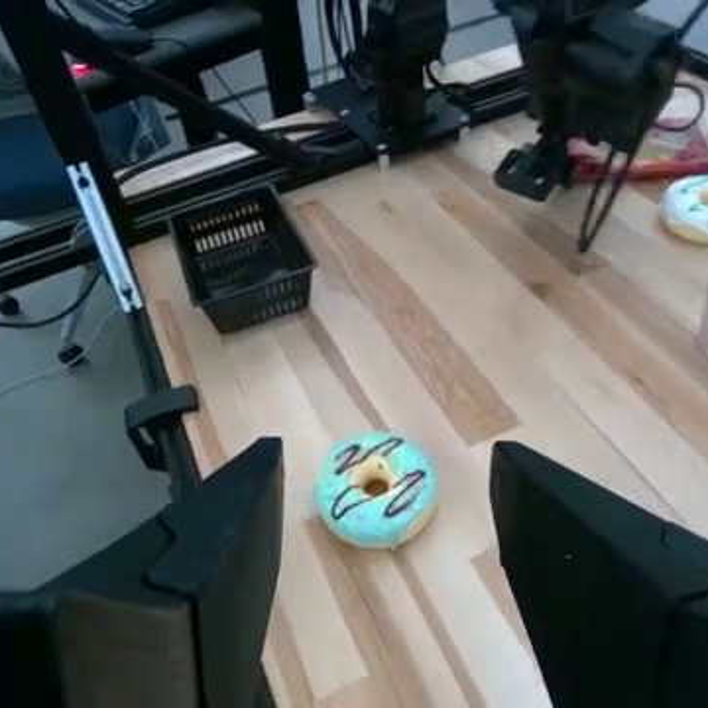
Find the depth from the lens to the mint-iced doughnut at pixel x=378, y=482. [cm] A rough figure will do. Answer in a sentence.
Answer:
The mint-iced doughnut at pixel x=378, y=482 has a depth from the camera of 43 centimetres.
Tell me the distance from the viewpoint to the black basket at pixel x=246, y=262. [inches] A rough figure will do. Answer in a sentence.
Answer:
Along the camera's viewing axis, the black basket at pixel x=246, y=262 is 25 inches out.
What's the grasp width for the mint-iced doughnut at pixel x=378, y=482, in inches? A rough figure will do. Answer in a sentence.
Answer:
Width-wise, the mint-iced doughnut at pixel x=378, y=482 comes in at 3 inches.
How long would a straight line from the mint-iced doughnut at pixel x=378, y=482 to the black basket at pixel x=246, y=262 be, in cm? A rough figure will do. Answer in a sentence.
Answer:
In the real scene, the mint-iced doughnut at pixel x=378, y=482 and the black basket at pixel x=246, y=262 are separated by 31 centimetres, point to point.
